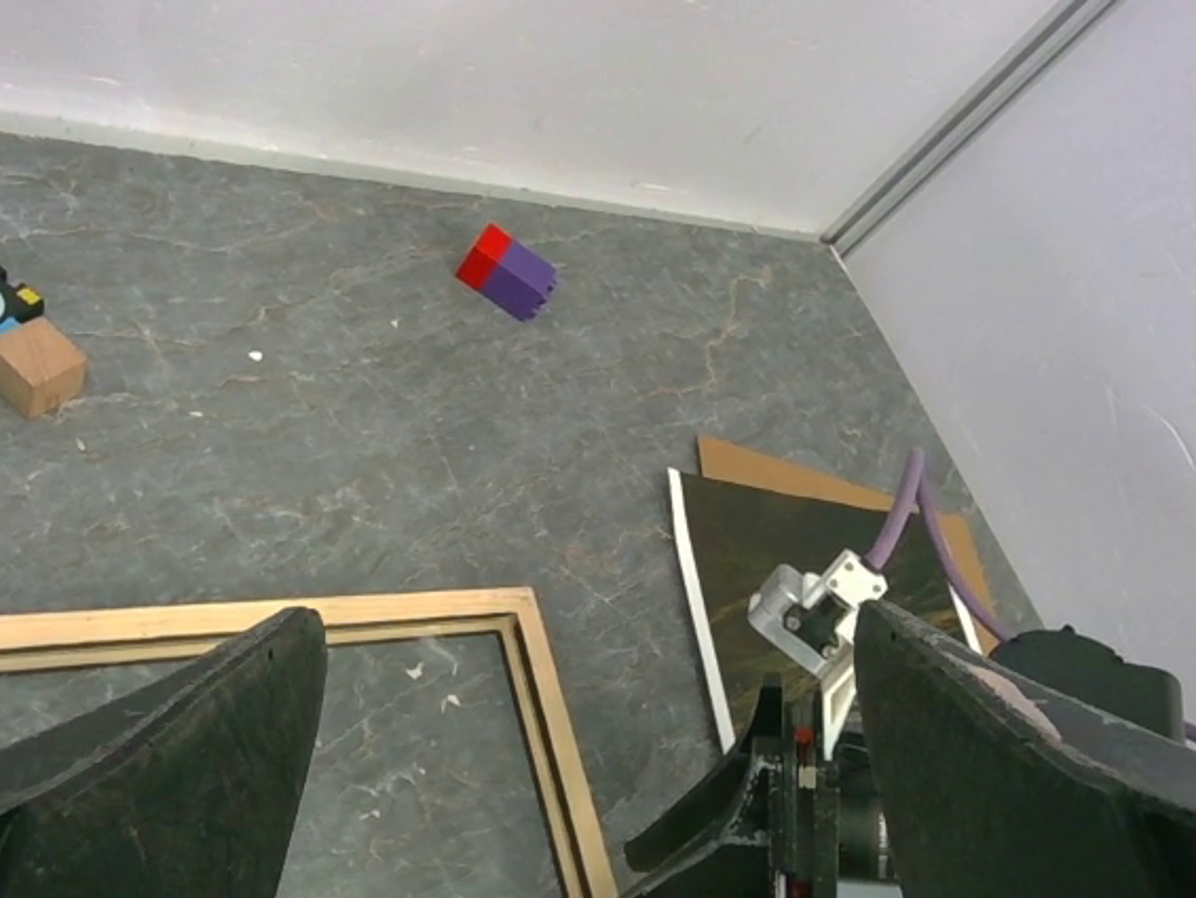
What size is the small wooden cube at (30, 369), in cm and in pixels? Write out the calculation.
Physical size ~ 4.0 cm
Opposite edges: (4, 397), (65, 335)
Apparent size = sqrt((65 - 4)**2 + (397 - 335)**2) = 87 px
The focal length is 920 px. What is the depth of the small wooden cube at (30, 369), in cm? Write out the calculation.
Distance = focal length * physical size / apparent size = 920 * 4.0 / 87 = 42.3 cm
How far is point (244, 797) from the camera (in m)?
0.11
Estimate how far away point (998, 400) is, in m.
0.88
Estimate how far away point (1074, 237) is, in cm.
81.0
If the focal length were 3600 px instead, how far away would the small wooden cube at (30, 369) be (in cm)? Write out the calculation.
Distance = focal length * physical size / apparent size = 3600 * 4.0 / 87 = 165.5 cm
